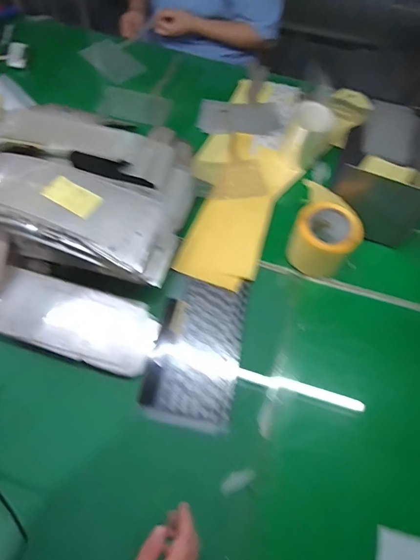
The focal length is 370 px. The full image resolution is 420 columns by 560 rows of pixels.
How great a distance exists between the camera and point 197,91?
3.900 ft

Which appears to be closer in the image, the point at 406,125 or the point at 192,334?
the point at 192,334

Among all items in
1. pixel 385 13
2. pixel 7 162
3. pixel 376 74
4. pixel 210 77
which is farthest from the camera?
pixel 376 74

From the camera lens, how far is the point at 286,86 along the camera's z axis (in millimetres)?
1043

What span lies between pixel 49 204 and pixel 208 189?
0.34 meters

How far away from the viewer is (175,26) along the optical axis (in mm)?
1148

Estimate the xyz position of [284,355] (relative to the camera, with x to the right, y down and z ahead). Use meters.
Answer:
(0.137, 0.139, 0.684)

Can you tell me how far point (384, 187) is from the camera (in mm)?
709

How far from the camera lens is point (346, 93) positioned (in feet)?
3.42

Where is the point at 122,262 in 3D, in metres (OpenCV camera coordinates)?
(-0.142, -0.029, 0.611)

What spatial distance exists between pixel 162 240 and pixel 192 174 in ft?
0.67

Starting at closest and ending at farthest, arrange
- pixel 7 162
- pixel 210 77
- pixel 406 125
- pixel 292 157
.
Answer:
pixel 7 162 → pixel 292 157 → pixel 406 125 → pixel 210 77

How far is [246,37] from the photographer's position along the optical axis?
3.934 ft

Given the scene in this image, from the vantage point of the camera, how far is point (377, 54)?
5.695ft

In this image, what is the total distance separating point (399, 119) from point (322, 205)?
53.2 centimetres

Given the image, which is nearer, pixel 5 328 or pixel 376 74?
pixel 5 328

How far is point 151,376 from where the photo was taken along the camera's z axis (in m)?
0.64

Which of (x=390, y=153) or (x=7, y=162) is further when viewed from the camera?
(x=390, y=153)

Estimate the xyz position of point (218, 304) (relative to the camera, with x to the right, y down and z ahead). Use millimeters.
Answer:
(17, 47, 724)

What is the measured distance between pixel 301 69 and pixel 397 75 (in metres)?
0.45

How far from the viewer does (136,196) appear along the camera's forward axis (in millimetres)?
652

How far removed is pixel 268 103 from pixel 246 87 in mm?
77

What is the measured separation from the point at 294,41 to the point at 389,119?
39.22 inches
